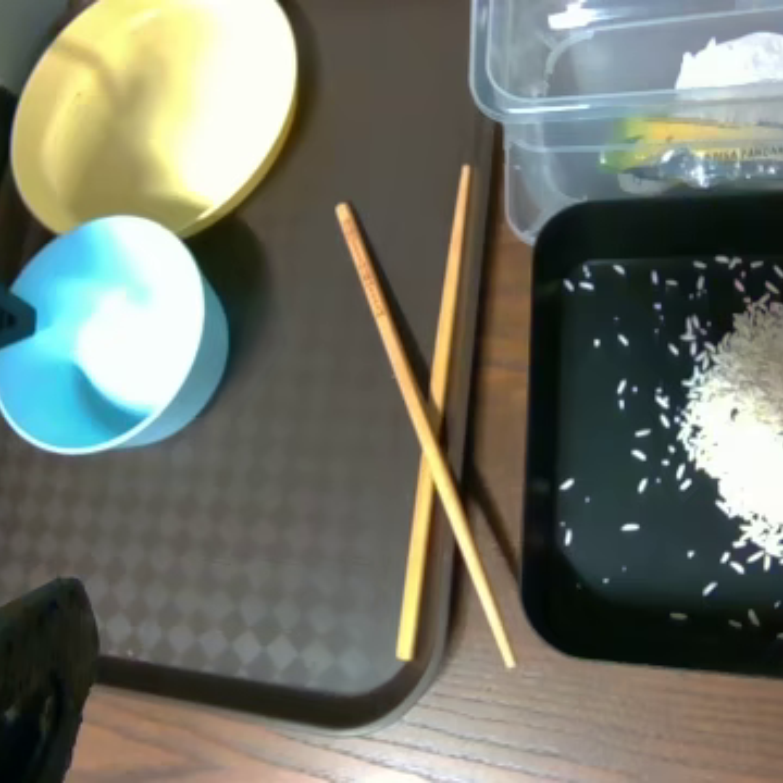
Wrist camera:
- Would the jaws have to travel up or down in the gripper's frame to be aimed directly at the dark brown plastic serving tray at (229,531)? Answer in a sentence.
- In the gripper's own frame, pointing straight at the dark brown plastic serving tray at (229,531) requires the gripper to move down.
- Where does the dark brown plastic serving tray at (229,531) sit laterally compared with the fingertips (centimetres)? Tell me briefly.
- Should be 10.1 cm to the left.
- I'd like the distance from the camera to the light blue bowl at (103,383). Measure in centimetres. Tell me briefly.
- 38.1 cm.
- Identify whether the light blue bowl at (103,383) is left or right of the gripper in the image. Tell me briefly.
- Left!
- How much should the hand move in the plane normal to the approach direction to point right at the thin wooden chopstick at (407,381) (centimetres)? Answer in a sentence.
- To center the thin wooden chopstick at (407,381) on the tool axis, the gripper moves 1.3 cm to the left and 6.4 cm down.
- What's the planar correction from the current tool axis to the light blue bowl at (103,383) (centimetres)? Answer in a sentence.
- The alignment correction needed for the light blue bowl at (103,383) in the tool frame is 18.1 cm to the left and 8.5 cm down.
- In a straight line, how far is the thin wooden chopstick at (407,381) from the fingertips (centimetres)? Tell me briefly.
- Around 24.1 cm to the thin wooden chopstick at (407,381).
